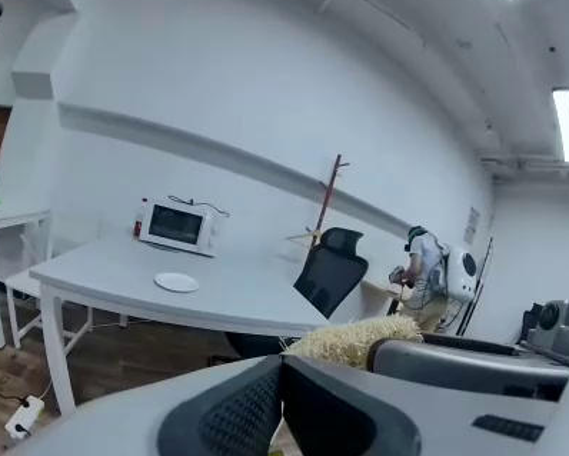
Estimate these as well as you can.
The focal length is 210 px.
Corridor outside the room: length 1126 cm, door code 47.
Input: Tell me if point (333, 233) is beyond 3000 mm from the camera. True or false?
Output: False
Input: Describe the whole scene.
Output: A white table holding a microwave, a bottle and a white plate stands against a pale wall, with a black mesh office chair beside it. A wooden coat stand is behind the chair, and a person wearing something bulky on their back stands further along the wall. In the foreground are dark gripper jaws, with a pale, shaggy object and grey equipment just beyond them.
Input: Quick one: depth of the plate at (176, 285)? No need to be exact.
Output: 633 mm
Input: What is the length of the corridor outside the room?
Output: 1126 cm
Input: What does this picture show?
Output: It shows a white-walled room with white tables, a microwave, a black office chair and a person standing near the far wall, seen from above a gripper.
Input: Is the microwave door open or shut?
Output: Shut
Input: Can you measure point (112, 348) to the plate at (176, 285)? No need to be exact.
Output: 999 mm
